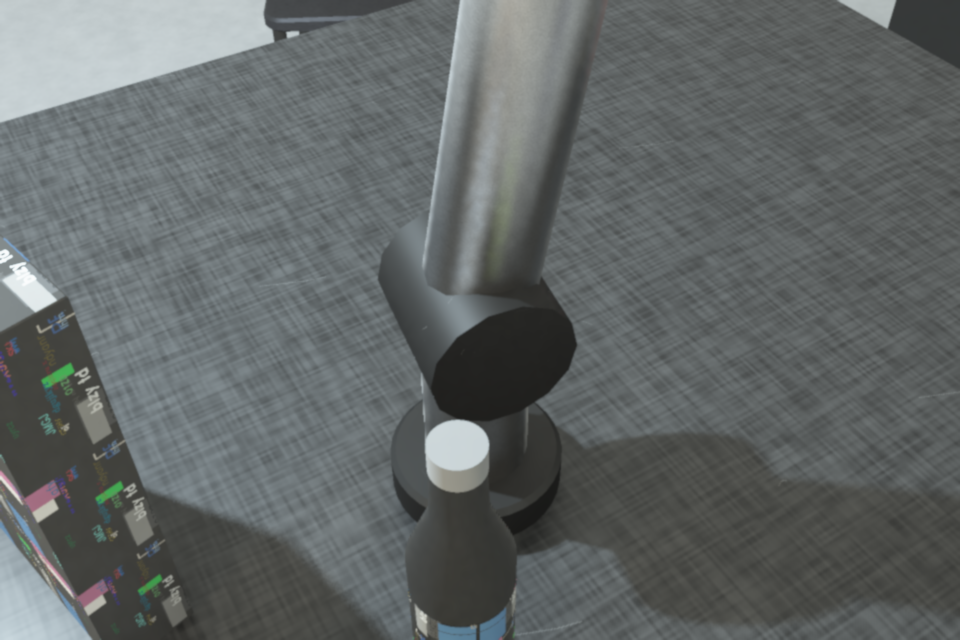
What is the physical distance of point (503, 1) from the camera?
475mm

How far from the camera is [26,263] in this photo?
1.613 feet

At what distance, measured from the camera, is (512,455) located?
2.303 feet

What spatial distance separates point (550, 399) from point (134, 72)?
233.7 centimetres

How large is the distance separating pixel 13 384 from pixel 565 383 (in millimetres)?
445

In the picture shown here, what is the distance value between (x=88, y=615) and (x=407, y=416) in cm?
25.3

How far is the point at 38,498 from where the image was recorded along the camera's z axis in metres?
0.526

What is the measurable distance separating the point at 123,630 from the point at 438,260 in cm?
30.1

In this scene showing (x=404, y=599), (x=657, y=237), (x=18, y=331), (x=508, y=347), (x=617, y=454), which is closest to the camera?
(x=18, y=331)

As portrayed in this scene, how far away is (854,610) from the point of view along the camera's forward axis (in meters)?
0.678

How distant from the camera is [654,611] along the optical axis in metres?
0.678

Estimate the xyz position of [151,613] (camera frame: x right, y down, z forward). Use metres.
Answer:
(-0.205, 0.184, 0.645)

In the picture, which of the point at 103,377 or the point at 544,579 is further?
the point at 103,377

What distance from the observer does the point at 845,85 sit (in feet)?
3.689

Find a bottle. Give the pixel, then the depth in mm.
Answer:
(460, 545), 514 mm

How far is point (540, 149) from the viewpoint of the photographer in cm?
52.5

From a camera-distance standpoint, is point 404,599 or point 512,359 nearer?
point 512,359

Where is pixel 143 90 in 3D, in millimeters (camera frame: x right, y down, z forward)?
(-368, -251, 1127)
